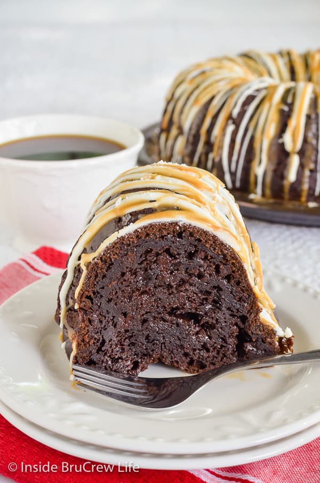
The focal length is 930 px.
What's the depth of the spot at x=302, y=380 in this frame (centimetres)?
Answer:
roughly 37.0cm
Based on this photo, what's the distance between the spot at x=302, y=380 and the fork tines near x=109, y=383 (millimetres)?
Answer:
roughly 78mm
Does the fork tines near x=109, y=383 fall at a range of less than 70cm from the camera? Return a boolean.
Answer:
true
